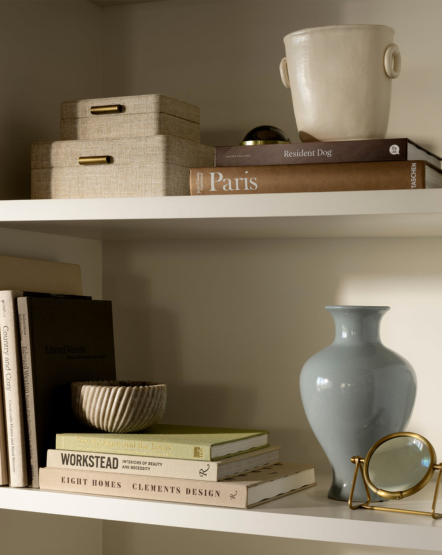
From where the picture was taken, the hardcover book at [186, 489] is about 1.45 m away.
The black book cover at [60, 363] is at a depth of 1.59 m.
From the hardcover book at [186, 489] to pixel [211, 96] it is 0.76 m.
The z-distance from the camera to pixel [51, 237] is 1.79 m.
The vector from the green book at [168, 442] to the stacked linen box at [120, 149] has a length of 0.45 m.
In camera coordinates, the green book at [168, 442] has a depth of 1.48 m.
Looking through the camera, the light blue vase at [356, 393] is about 1.47 m away.
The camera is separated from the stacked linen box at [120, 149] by 1.58 m.
